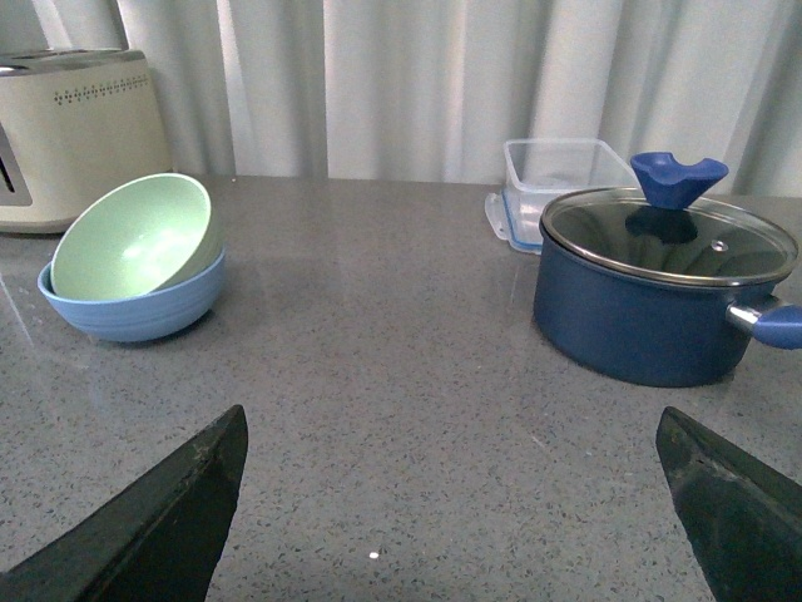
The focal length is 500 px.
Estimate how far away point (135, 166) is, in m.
0.660
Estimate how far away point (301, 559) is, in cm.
23.8
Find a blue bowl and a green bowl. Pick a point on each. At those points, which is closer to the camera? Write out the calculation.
Blue bowl: at (157, 314), depth ≈ 35.7 cm
Green bowl: at (152, 235), depth ≈ 43.2 cm
Compare the depths: 35.7 < 43.2
Answer: blue bowl
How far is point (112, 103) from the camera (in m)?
0.606
